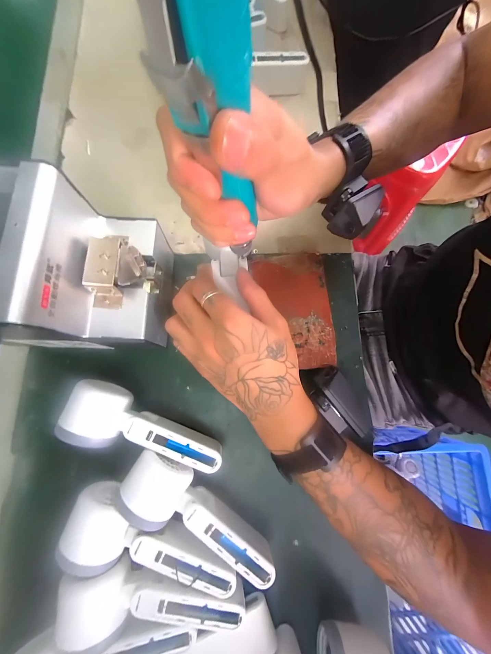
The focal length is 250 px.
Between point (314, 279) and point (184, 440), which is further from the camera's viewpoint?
point (314, 279)

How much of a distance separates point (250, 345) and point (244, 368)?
0.020m

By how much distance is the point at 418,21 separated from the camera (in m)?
0.372

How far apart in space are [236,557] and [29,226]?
328 mm

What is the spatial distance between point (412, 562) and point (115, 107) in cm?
64.0

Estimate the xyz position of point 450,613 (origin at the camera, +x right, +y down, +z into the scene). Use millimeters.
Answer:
(163, 227, 196)

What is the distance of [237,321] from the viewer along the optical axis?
0.679ft

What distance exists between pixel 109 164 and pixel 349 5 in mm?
426

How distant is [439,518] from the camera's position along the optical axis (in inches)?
8.68

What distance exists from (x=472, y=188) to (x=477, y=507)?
1253 mm

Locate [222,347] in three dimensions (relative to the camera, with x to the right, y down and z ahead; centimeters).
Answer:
(-1.9, 1.7, 20.8)

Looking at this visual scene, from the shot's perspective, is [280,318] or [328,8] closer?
[280,318]

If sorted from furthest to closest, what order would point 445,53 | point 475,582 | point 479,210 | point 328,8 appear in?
point 479,210, point 328,8, point 445,53, point 475,582

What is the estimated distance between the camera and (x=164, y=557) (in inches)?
8.90

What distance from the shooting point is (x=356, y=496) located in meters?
0.210

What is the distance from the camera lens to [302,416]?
0.211 meters

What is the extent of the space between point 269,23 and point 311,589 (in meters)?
0.752

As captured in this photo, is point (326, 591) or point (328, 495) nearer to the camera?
point (328, 495)

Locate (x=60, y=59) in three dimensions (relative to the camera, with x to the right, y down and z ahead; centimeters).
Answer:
(-28.6, -41.4, 38.2)

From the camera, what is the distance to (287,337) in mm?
221

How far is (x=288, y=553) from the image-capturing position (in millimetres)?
266

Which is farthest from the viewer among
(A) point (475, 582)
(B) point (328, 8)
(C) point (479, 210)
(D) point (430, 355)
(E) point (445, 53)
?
(C) point (479, 210)

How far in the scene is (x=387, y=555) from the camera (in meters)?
0.207
